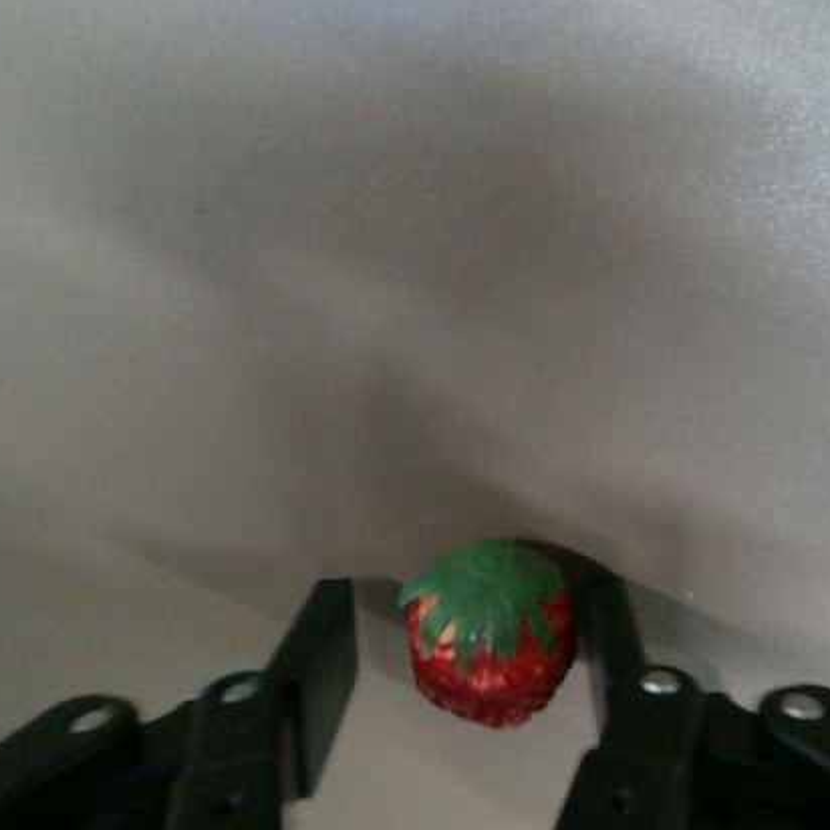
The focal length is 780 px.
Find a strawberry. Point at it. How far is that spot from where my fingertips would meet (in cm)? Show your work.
Where the fingertips would meet: pixel (469, 633), depth ≈ 16.4 cm
Strawberry: pixel (490, 613), depth ≈ 12.6 cm
Forward = object depth - fingertip depth = 12.6 - 16.4 = -3.8 cm
Right of the fingertips ≈ 0.6 cm
Down from the fingertips ≈ -1.7 cm
Total distance = √(forward² + right² + down²) = √((-3.8)² + 0.6² + (-1.7)²) = 4.2 cm
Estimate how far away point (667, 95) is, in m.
0.124
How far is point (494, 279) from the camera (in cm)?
13.5
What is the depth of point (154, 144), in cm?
13.6
